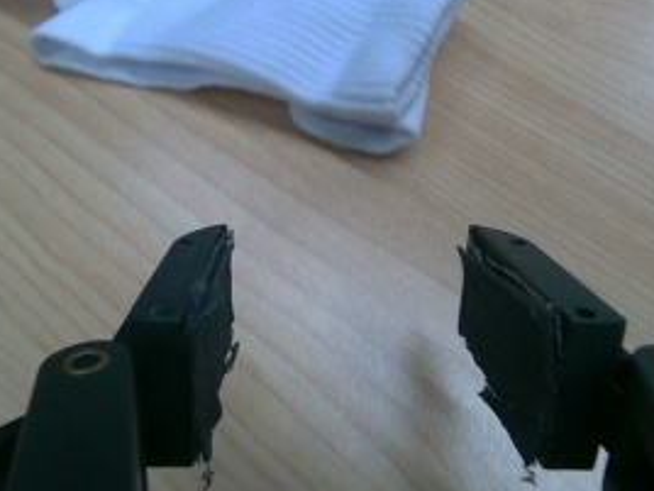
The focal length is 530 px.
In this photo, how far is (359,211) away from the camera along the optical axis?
0.15 meters

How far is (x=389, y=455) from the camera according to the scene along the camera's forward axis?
0.13 metres

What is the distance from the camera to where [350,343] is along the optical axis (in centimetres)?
13.8

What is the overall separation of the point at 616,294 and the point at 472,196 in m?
0.04

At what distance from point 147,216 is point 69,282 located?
0.03 meters

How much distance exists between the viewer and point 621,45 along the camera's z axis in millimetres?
177

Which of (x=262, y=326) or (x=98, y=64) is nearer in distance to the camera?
(x=262, y=326)

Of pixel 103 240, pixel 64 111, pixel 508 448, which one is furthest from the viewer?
pixel 64 111

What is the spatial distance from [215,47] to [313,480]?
0.416 feet

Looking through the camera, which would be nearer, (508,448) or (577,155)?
(508,448)

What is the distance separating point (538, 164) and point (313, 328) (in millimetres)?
82

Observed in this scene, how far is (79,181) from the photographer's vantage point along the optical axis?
0.527 ft

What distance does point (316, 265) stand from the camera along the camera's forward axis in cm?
14.7

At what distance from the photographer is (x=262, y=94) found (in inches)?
6.79

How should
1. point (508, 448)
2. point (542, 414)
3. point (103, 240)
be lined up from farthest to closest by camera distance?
point (103, 240) → point (508, 448) → point (542, 414)

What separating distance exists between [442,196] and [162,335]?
0.11m

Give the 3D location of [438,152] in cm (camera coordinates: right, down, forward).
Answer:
(3.3, -2.8, 16.1)

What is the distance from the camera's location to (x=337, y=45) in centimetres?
16.0

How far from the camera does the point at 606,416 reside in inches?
2.88

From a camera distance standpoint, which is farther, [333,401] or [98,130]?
[98,130]

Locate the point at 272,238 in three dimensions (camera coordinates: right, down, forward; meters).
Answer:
(-0.016, -0.002, 0.151)

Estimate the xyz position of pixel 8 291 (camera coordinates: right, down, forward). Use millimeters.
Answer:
(-91, 13, 146)

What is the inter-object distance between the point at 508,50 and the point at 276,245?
102mm
